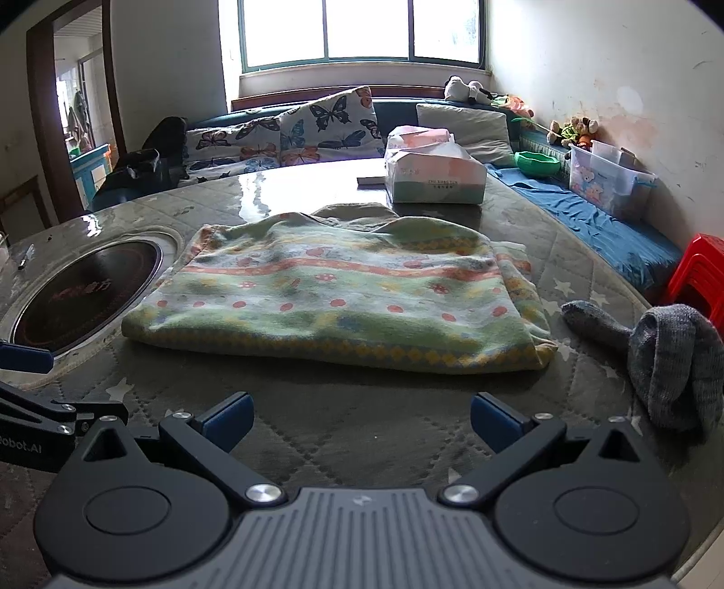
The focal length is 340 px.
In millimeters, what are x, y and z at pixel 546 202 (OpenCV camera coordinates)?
(819, -491, 1270)

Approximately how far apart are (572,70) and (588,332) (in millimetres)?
2228

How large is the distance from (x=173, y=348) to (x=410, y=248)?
20.7cm

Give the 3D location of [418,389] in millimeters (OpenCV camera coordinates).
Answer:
(33, 44, 190)

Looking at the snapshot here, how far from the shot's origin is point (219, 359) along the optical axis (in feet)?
0.694

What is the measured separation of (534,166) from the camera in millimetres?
1517

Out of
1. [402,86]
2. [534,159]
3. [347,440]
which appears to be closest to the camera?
[347,440]

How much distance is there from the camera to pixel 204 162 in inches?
65.05

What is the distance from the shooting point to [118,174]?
120.8 cm

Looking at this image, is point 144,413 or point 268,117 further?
point 268,117

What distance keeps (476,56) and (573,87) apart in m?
1.288

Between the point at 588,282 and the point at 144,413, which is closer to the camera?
the point at 144,413

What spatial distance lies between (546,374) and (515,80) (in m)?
2.799

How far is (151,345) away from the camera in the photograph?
0.214 metres

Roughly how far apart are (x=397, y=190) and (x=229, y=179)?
1.155ft

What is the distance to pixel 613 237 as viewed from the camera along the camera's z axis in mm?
1022

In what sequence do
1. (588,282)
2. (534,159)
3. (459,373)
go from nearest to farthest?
(459,373) → (588,282) → (534,159)

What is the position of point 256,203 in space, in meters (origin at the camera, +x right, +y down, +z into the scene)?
(-0.150, -0.156, 0.442)

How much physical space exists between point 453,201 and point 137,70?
236.5 centimetres

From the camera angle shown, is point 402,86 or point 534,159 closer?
point 534,159

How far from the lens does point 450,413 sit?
0.175 meters

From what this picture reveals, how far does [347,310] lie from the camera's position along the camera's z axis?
20.8 cm

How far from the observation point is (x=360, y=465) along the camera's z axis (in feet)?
0.504
